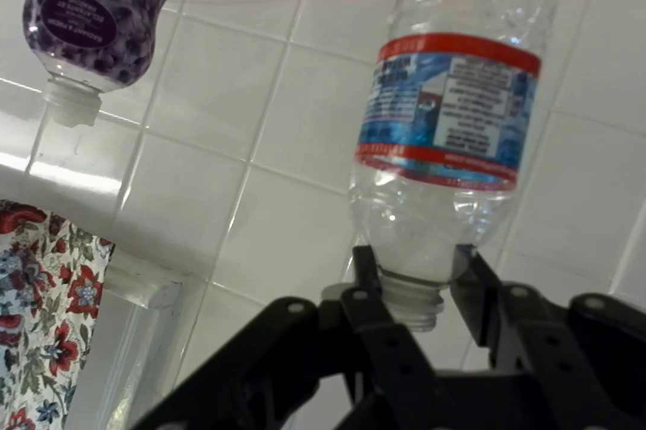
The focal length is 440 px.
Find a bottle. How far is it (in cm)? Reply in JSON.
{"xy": [437, 159], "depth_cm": 13.5}
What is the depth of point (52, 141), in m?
0.43
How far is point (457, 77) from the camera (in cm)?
13.2
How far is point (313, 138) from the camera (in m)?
0.37
